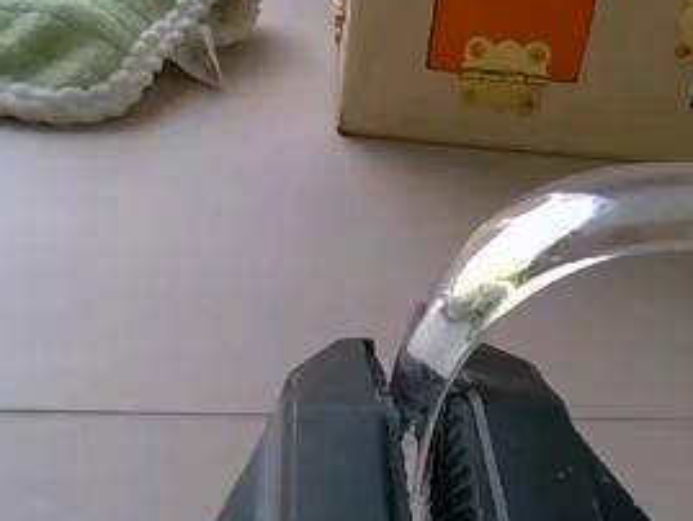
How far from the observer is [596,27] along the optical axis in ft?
1.010

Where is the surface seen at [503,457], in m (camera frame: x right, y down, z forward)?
(0.011, 0.014, 0.073)

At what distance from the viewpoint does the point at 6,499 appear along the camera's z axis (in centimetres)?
17.8

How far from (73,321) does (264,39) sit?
22.2 centimetres

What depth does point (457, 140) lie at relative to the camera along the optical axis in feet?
1.078

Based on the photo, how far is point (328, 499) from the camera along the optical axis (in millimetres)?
68

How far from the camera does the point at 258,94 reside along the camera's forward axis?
0.368m

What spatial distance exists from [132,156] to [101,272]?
73 mm

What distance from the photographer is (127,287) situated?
247 mm

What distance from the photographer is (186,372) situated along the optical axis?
0.715ft

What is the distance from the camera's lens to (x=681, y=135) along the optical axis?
0.324 meters

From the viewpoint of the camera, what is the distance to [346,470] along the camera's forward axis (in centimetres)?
7.0

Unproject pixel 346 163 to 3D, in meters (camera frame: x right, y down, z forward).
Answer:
(0.000, -0.030, 0.318)

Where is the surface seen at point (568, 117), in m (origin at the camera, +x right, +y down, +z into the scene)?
(0.069, -0.044, 0.321)
